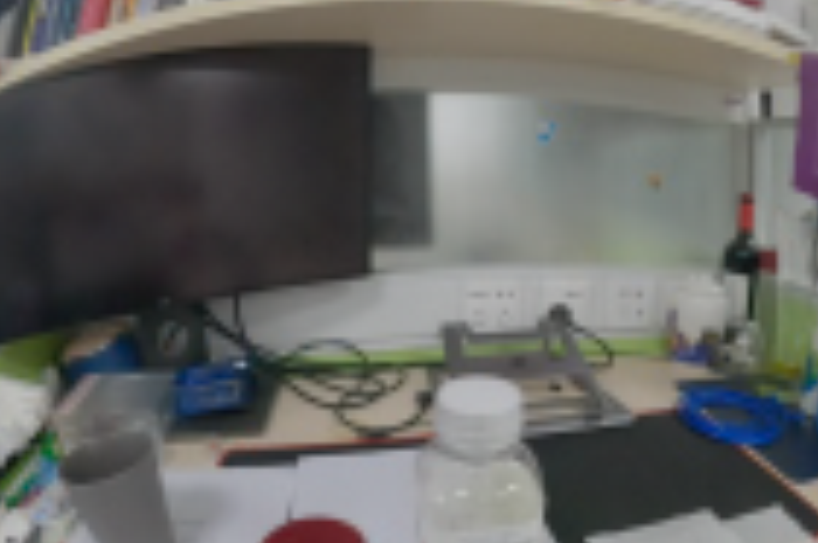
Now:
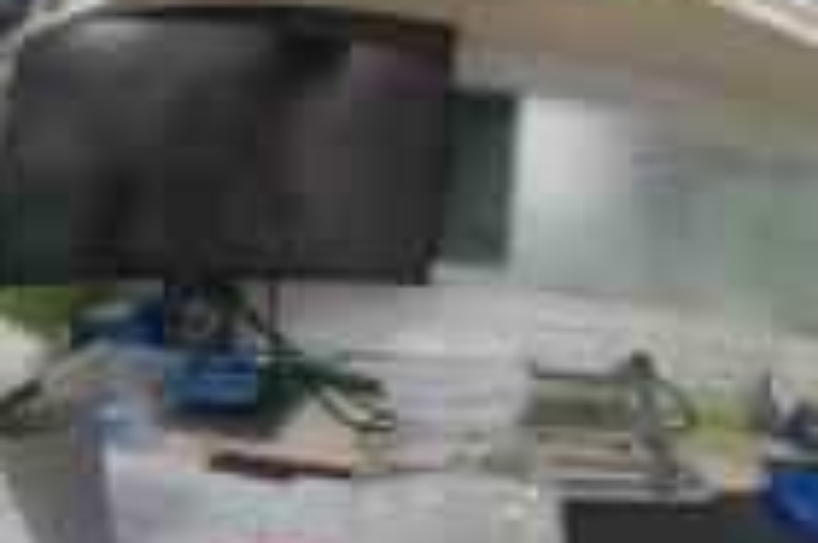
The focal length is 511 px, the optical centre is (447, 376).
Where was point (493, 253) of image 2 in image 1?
[419, 236]
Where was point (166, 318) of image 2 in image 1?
[143, 343]
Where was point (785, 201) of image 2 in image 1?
[677, 155]
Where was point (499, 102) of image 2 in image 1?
[410, 100]
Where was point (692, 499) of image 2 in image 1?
[617, 423]
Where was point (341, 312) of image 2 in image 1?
[297, 309]
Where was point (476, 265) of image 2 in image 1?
[405, 248]
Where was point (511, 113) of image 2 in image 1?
[421, 109]
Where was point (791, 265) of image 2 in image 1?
[687, 210]
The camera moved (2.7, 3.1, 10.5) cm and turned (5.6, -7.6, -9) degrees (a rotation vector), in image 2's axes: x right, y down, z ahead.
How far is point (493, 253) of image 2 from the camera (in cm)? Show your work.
In image 1: (419, 236)
Lens distortion: small
With the camera's turn undone = (419, 236) rotated by (-5.6, 7.6, 9) degrees = (505, 291)
Parallax in y = 291 - 253 = 38 px
Pixels from centre = 291 - 376 = -85 px
Depth = (focal length * move down - pixels from centre * move ahead) / parallax = (511 * 3.1 - (-85) * 10.5) / 38 = (1584.1 - (-892.5)) / 38 = 2476.6 / 38 = 65.2 cm
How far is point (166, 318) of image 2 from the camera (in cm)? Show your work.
In image 1: (143, 343)
Lens distortion: too large to triangulate
Estimated depth ≈ 57.8 cm
